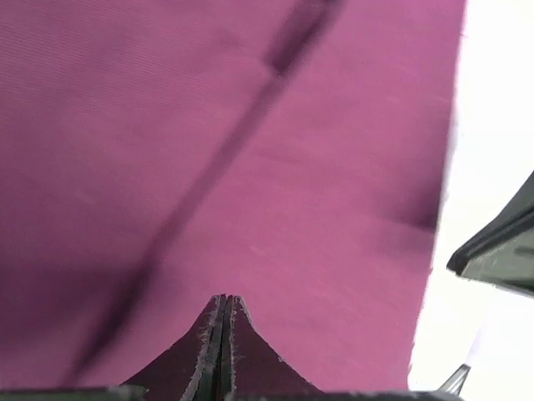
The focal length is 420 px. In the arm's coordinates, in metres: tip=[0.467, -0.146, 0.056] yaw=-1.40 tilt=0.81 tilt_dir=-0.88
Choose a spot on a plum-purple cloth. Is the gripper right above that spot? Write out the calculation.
Plum-purple cloth: at (76, 99)
Where the gripper would land: (180, 266)
Error right in the image ≈ -0.028 m
Error up in the image ≈ 0.068 m
Image right, in the arm's axes = (cos(yaw), sin(yaw)) = (cos(-1.40), sin(-1.40)) = (0.170, -0.985)
Image up, in the arm's axes = (-sin(yaw), cos(yaw)) = (0.985, 0.170)
Move = error right · image right + error up · image up = -0.028 · (0.170, -0.985) + 0.068 · (0.985, 0.170) = (0.062, 0.039) m
New position = tip + move = (0.467, -0.146) + (0.062, 0.039) = (0.529, -0.107) m
Distance to move = √(0.062² + 0.039²) = 0.073 m
Lined up (within 0.02 m)? 0.073 ≥ 0.02, so no
